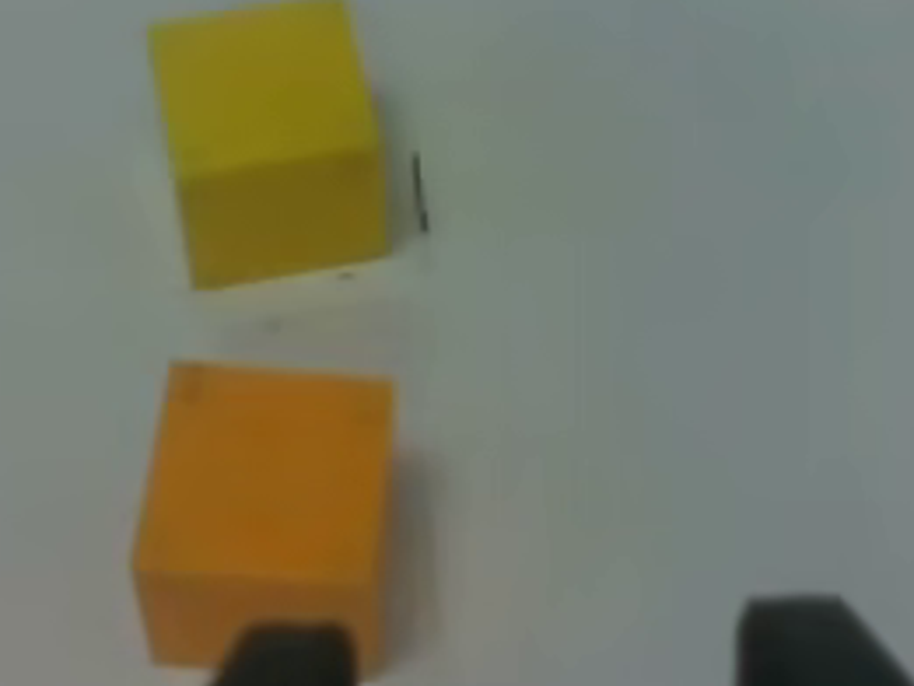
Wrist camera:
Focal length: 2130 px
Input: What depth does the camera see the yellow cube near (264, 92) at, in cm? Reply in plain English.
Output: The yellow cube near (264, 92) sits 41.6 centimetres from the camera.
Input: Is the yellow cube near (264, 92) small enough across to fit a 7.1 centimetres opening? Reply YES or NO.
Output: YES
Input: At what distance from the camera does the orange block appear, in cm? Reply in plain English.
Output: The range from the camera to the orange block is 36.8 centimetres.
